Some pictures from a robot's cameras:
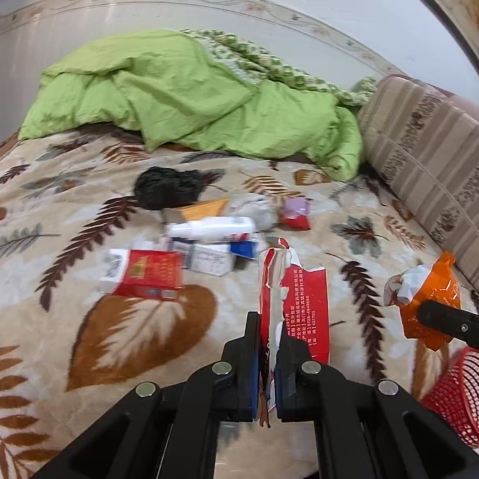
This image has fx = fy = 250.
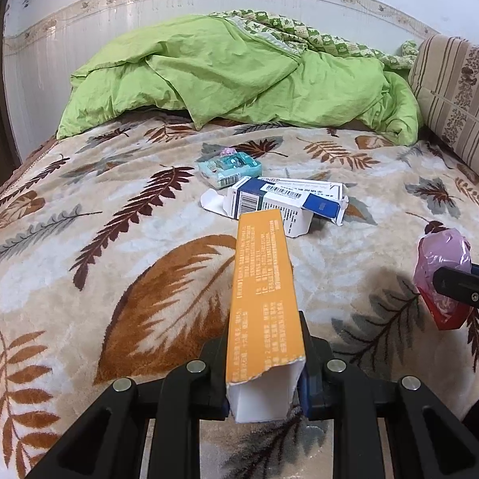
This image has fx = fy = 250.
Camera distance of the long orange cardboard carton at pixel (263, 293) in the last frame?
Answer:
87 mm
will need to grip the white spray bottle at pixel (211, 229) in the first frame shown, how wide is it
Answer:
29 mm
